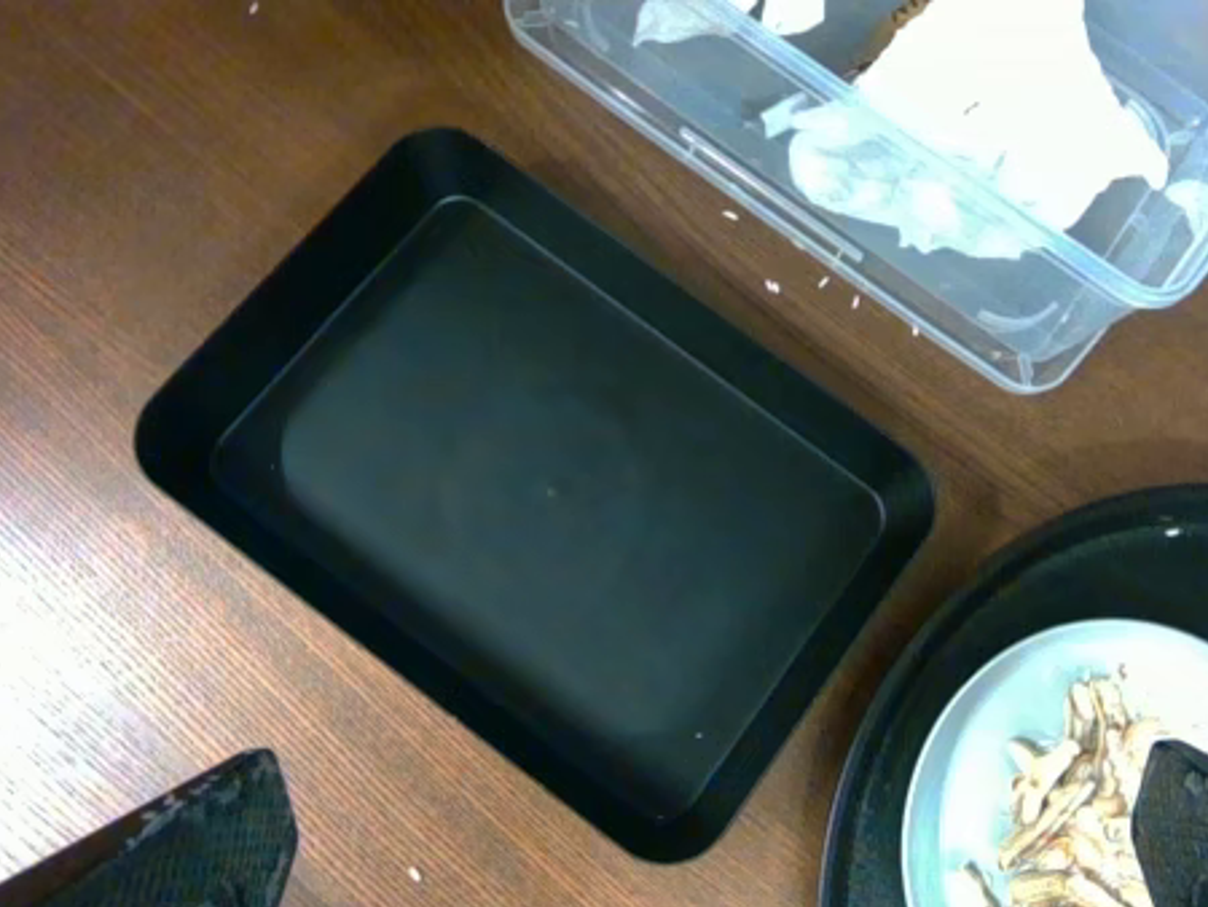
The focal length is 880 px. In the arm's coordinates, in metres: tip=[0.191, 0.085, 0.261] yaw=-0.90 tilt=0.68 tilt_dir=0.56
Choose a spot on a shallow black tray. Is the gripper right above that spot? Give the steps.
Shallow black tray: pixel (597, 521)
Where the gripper would land: (657, 711)
Gap right in the image ≈ -0.027 m
Gap up in the image ≈ 0.078 m
Image right, in the arm's axes = (cos(yaw), sin(yaw)) = (cos(-0.90), sin(-0.90)) = (0.622, -0.783)
Image up, in the arm's axes = (-sin(yaw), cos(yaw)) = (0.783, 0.622)
Move = gap right × image right + gap up × image up = -0.027 × (0.622, -0.783) + 0.078 × (0.783, 0.622) = (0.044, 0.070) m
New position = tip + move = (0.191, 0.085) + (0.044, 0.070) = (0.235, 0.155) m
Length of the move = √(0.044² + 0.070²) = 0.083 m
Lined up (within 0.02 m)? 0.083 ≥ 0.02, so no
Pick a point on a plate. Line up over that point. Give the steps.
Plate: pixel (1187, 685)
Where the gripper would land: (657, 711)
Gap right in the image ≈ 0.227 m
Gap up in the image ≈ 0.013 m
Image right, in the arm's axes = (cos(yaw), sin(yaw)) = (cos(-0.90), sin(-0.90)) = (0.622, -0.783)
Image up, in the arm's axes = (-sin(yaw), cos(yaw)) = (0.783, 0.622)
Move = gap right × image right + gap up × image up = 0.227 × (0.622, -0.783) + 0.013 × (0.783, 0.622) = (0.151, -0.170) m
New position = tip + move = (0.191, 0.085) + (0.151, -0.170) = (0.342, -0.085) m
Length of the move = √(0.151² + (-0.170)²) = 0.227 m
Lined up before moving (within 0.02 m)? 0.227 ≥ 0.02, so no
